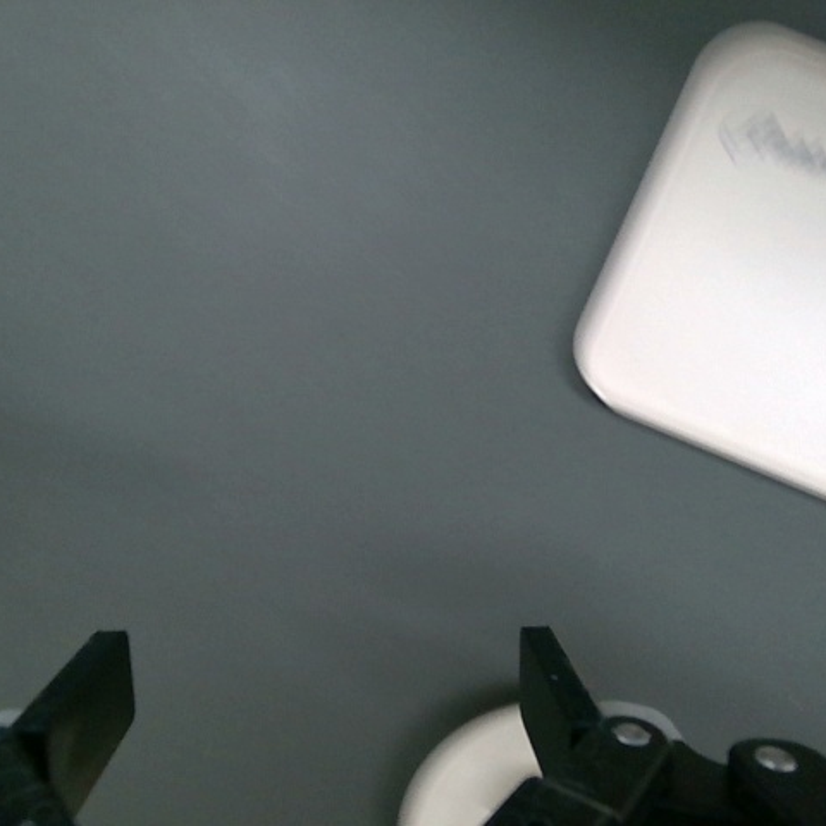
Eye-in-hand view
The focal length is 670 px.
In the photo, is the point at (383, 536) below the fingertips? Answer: No.
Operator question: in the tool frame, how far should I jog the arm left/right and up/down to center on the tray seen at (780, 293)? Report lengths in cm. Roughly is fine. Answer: Right: 25 centimeters, up: 12 centimeters.
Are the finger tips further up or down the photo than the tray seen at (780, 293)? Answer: Down.
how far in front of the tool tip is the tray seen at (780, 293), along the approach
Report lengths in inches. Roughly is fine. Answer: About 9 inches.
